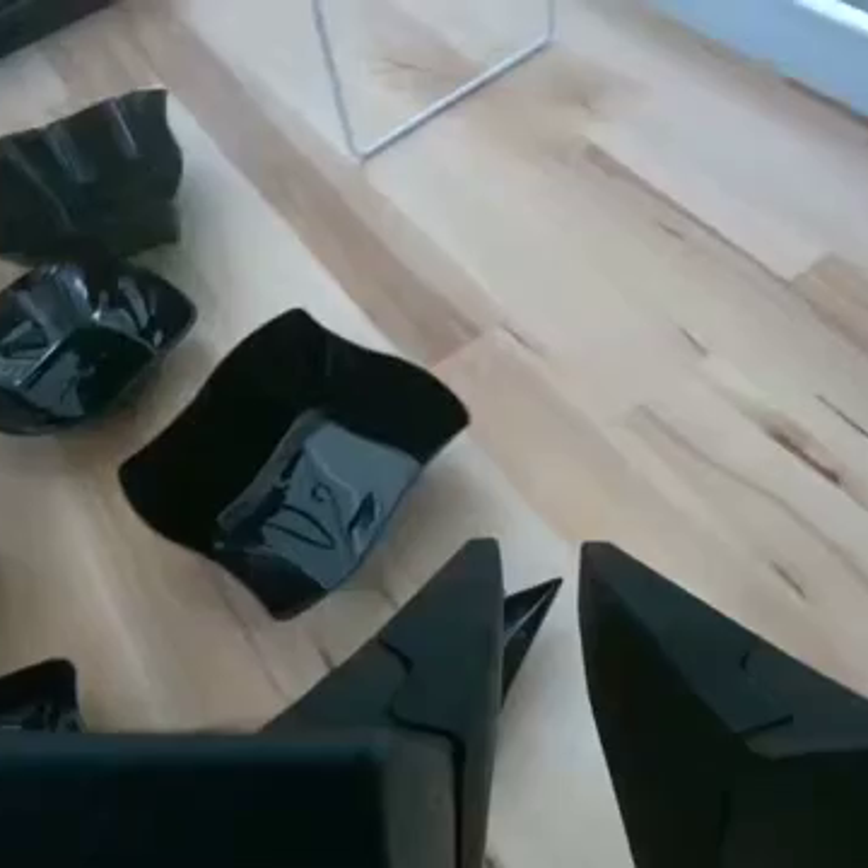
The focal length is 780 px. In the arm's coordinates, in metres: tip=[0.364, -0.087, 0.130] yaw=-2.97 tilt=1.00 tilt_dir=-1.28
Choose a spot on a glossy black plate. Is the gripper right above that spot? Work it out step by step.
Glossy black plate: pixel (268, 483)
Where the gripper would land: (588, 779)
Gap right in the picture ≈ -0.095 m
Gap up in the picture ≈ 0.091 m
Picture right, in the arm's axes = (cos(yaw), sin(yaw)) = (cos(-2.97), sin(-2.97)) = (-0.985, -0.171)
Picture up, in the arm's axes = (-sin(yaw), cos(yaw)) = (0.171, -0.985)
Move = gap right * picture right + gap up * picture up = -0.095 * (-0.985, -0.171) + 0.091 * (0.171, -0.985) = (0.109, -0.073) m
Goal = tip + move = (0.364, -0.087) + (0.109, -0.073) = (0.473, -0.160) m
Length of the move = sqrt(0.109^2 + (-0.073)^2) = 0.131 m
Lined up (within 0.02 m)? 0.131 >= 0.02, so no
